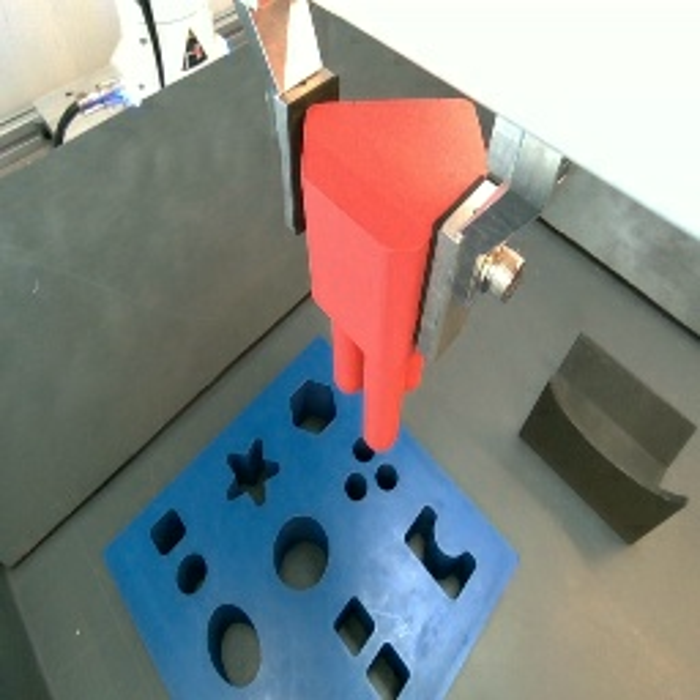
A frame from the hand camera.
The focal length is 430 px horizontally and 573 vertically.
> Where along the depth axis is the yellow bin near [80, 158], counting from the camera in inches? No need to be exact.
Not in the image
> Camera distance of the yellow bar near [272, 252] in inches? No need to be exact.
No yellow bar visible
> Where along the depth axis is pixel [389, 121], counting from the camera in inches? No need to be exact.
5 in
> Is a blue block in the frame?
Yes
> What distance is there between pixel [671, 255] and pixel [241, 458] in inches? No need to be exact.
20 in
